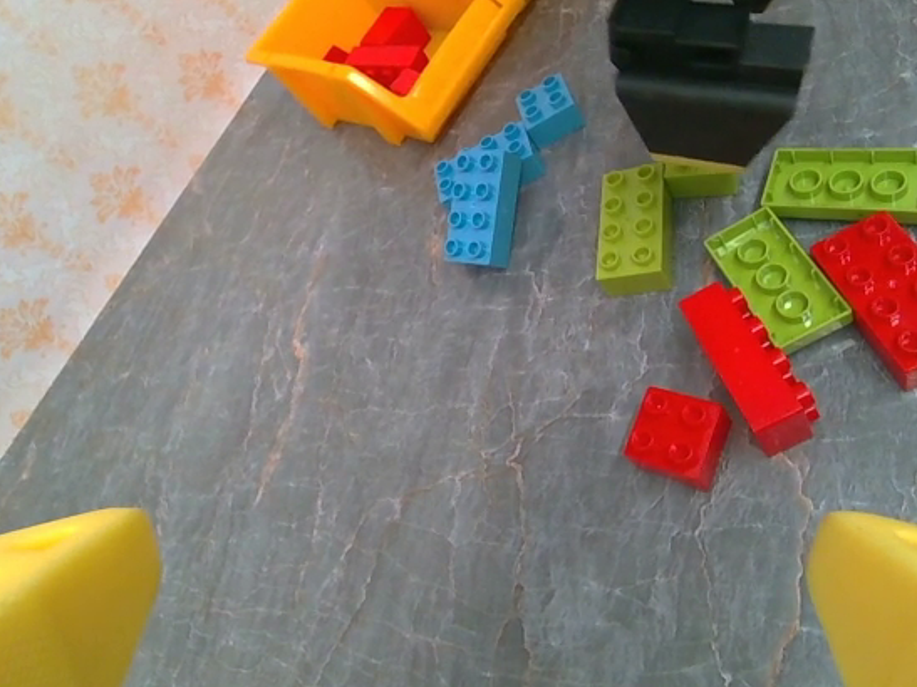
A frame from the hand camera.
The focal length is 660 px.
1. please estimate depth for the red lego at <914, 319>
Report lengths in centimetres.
23.8 centimetres
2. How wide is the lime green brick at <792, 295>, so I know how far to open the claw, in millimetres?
31 millimetres
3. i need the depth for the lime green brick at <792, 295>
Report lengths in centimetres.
27.2 centimetres
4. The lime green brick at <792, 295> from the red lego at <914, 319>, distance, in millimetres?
45 millimetres
